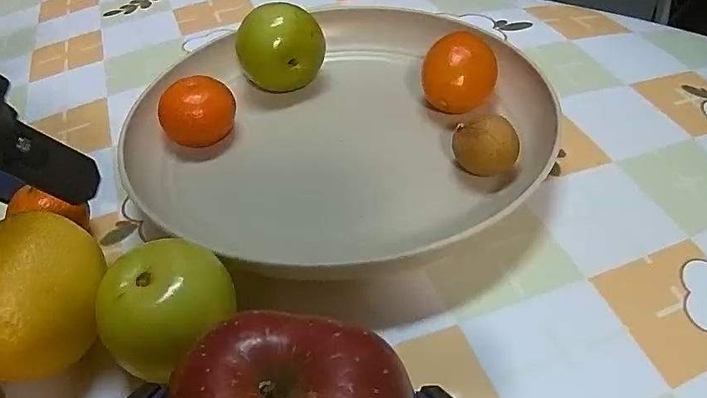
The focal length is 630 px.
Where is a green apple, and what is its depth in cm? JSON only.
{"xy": [280, 47], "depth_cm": 29.9}
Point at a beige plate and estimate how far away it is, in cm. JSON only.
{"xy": [334, 229], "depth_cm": 24.9}
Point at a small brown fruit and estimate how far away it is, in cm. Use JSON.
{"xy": [486, 145], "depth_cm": 24.2}
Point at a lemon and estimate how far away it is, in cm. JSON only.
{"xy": [29, 296], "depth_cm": 19.0}
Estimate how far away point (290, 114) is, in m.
0.31
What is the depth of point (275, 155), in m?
0.29
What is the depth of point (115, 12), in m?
0.46
